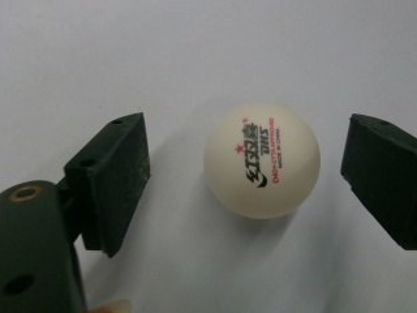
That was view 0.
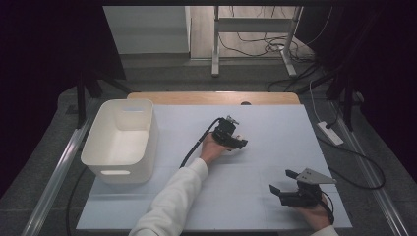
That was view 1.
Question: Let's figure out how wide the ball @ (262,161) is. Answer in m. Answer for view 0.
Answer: 0.037

